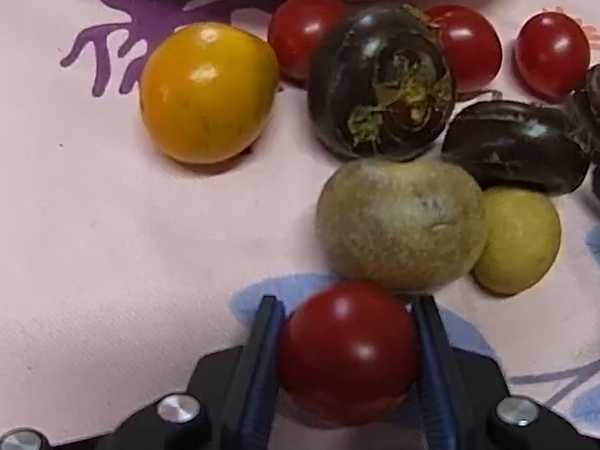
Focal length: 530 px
<question>Compared to 0.02m, is the orange fruit at (208, 93) wider? True or false?</question>
<answer>true</answer>
<question>Which one is closer up, the orange fruit at (208, 93) or the red tomato at (348, 350)?</question>
<answer>the red tomato</answer>
<question>So how far is the red tomato at (348, 350) from the orange fruit at (208, 93)? Give it in meters.</question>
<answer>0.071m</answer>
